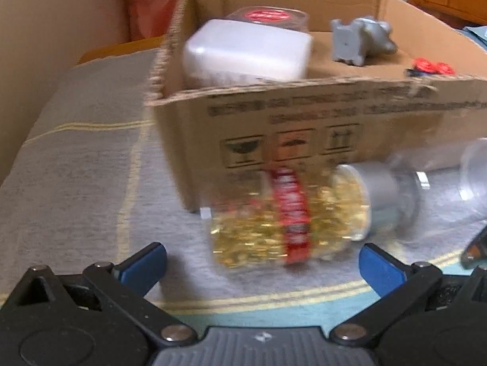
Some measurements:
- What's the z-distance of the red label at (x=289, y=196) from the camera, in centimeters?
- Approximately 12.2 cm.
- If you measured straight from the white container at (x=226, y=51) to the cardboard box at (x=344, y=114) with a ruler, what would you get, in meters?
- Close to 0.098 m.
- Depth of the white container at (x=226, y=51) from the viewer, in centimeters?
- About 18.4 cm.
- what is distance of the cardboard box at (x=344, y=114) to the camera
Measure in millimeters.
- It's roughly 131 mm from the lens.
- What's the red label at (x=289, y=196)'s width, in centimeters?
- It measures about 1.2 cm.
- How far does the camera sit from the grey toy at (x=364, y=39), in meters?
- About 0.241 m.
